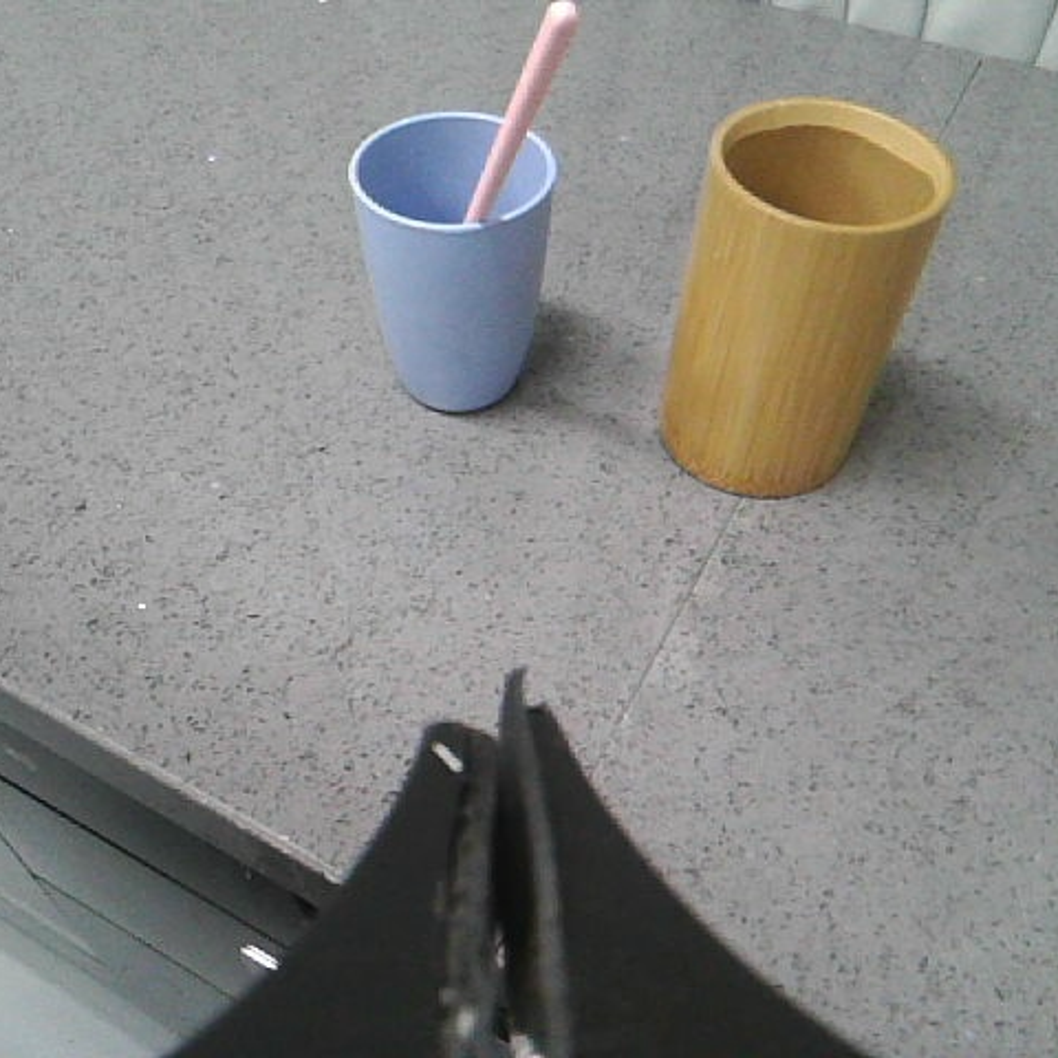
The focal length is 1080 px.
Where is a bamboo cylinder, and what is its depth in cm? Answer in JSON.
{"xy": [825, 197], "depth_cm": 41.7}
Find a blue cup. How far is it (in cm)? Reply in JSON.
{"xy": [452, 281], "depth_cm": 40.6}
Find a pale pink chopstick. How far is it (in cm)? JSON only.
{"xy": [547, 65], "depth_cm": 30.8}
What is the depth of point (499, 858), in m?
0.097
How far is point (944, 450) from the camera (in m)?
0.460
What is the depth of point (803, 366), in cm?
38.7
